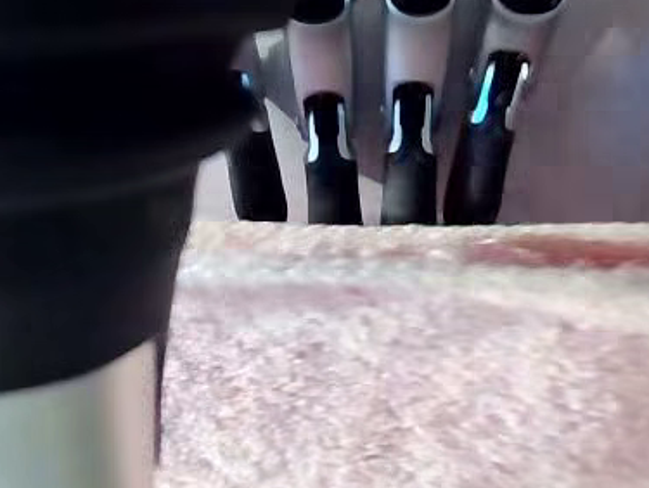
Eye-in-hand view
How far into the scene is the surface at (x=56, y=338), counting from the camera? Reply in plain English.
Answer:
Measured from the camera, the surface at (x=56, y=338) is 5.4 cm away.
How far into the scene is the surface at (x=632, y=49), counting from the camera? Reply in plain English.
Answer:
Measured from the camera, the surface at (x=632, y=49) is 10.7 cm away.
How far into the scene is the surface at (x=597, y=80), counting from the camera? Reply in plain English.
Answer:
Measured from the camera, the surface at (x=597, y=80) is 11.1 cm away.
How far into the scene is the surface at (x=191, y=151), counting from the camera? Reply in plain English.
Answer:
Measured from the camera, the surface at (x=191, y=151) is 5.5 cm away.
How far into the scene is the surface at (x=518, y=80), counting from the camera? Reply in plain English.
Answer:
Measured from the camera, the surface at (x=518, y=80) is 11.4 cm away.
